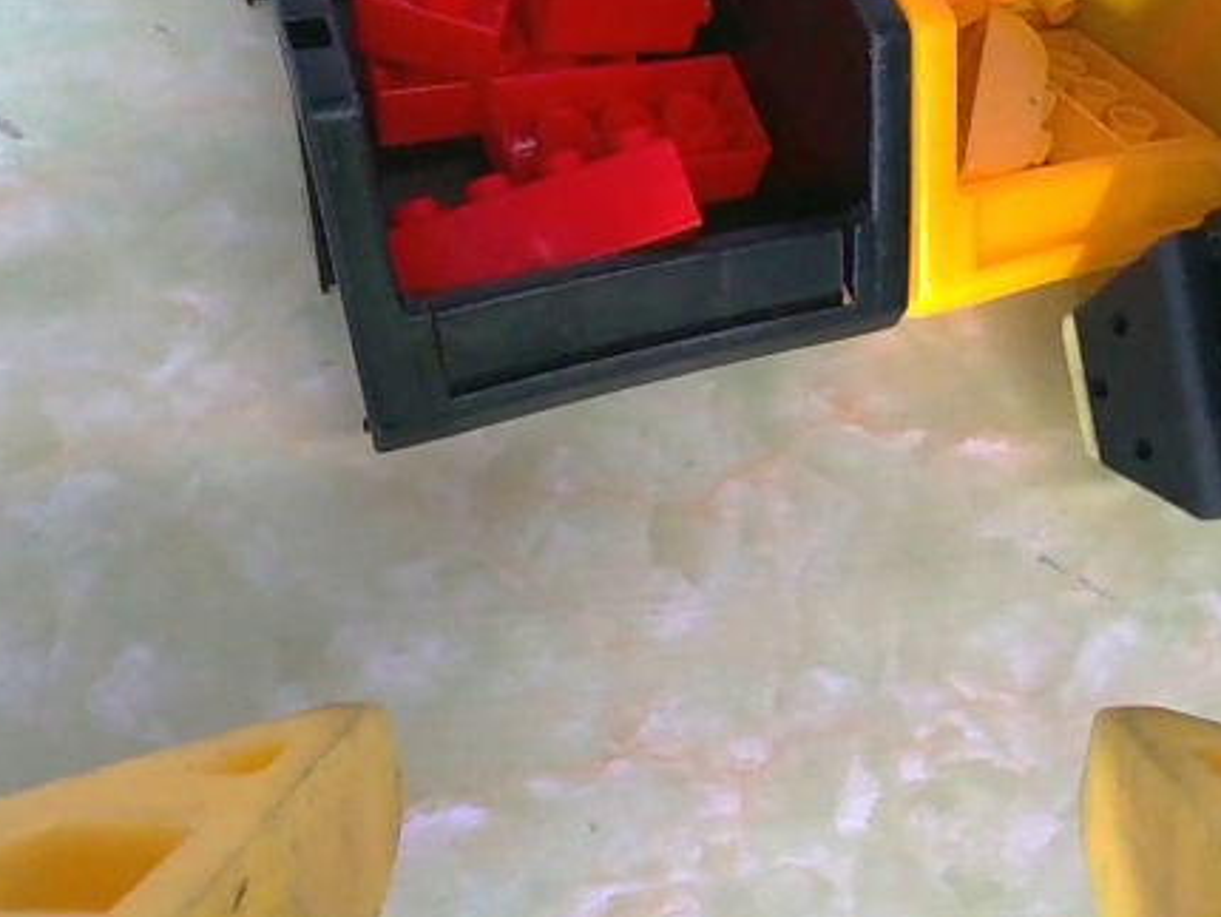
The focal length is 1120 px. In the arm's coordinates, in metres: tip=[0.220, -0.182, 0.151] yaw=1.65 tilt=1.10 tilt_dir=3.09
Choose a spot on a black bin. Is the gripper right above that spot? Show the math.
Black bin: pixel (390, 387)
Going straight down, the gripper lands at: (544, 888)
Error right in the picture ~ -0.041 m
Error up in the picture ~ 0.073 m
Picture right, in the arm's axes = (cos(yaw), sin(yaw)) = (cos(1.65), sin(1.65)) = (-0.079, 0.997)
Picture up, in the arm's axes = (-sin(yaw), cos(yaw)) = (-0.997, -0.079)
Move = error right * picture right + error up * picture up = -0.041 * (-0.079, 0.997) + 0.073 * (-0.997, -0.079) = (-0.070, -0.047) m
New position = tip + move = (0.220, -0.182) + (-0.070, -0.047) = (0.150, -0.229) m
Distance to move = sqrt((-0.070)**2 + (-0.047)**2) = 0.084 m
Lined up (within 0.02 m)? 0.084 >= 0.02, so no
